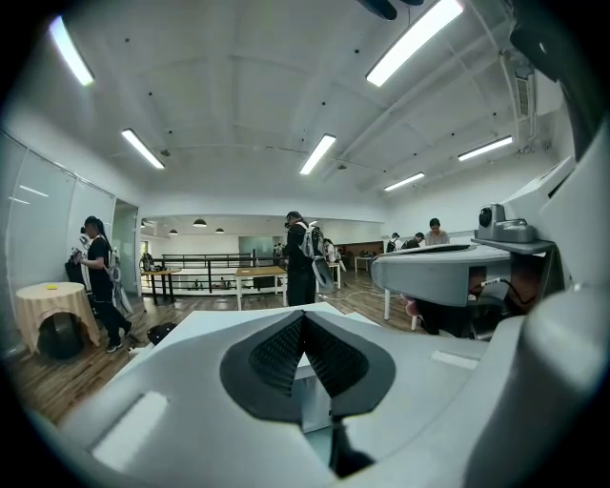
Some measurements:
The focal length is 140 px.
Relative to the camera, the point at (x=360, y=125) sits at a depth of 7.6 ft.
Given the point at (x=263, y=136) and the point at (x=331, y=180), the farther one from the lens is the point at (x=331, y=180).
Along the camera's viewing axis, the point at (x=291, y=159) is 11.6 ft out.
From the camera's viewpoint, the farther of the point at (x=312, y=145) and the point at (x=376, y=215) is the point at (x=376, y=215).
The point at (x=302, y=109) appears at a camera distance of 6.7 ft.
Measured point to point, the point at (x=263, y=136) and the point at (x=376, y=215) are 14.8 ft apart.
distance from the point at (x=302, y=109) to the point at (x=312, y=145) is roughly 3.2 ft
